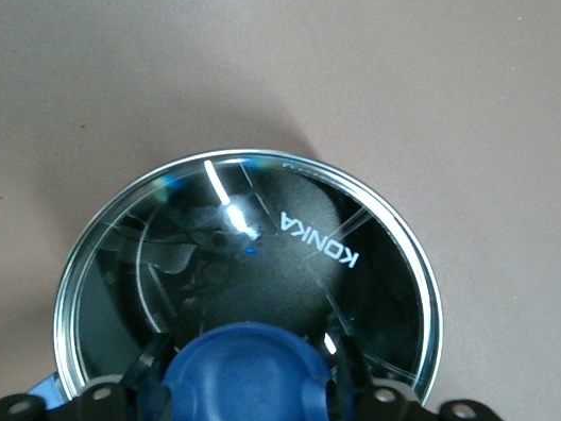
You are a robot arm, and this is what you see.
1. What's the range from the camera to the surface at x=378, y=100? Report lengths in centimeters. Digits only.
24.9
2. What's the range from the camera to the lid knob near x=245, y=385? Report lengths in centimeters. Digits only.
14.5
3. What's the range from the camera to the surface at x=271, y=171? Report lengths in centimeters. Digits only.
17.6
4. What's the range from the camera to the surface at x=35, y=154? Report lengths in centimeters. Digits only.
24.5
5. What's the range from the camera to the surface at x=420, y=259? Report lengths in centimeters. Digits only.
17.3
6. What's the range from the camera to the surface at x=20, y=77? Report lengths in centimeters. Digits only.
23.7
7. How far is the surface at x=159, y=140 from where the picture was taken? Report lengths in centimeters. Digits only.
24.7
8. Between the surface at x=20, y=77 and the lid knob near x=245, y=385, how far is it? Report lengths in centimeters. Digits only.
21.6
